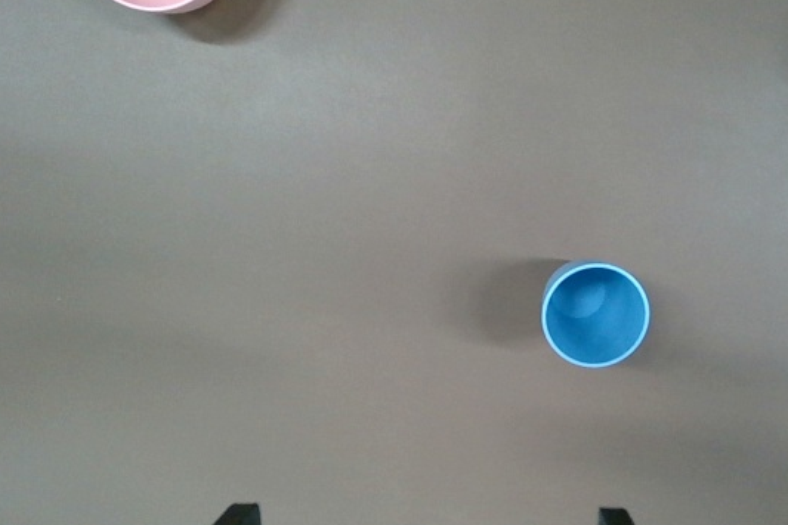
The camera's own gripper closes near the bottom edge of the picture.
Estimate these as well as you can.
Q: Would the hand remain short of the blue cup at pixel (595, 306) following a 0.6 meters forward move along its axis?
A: No.
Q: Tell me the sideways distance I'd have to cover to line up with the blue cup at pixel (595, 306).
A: 0.126 meters right.
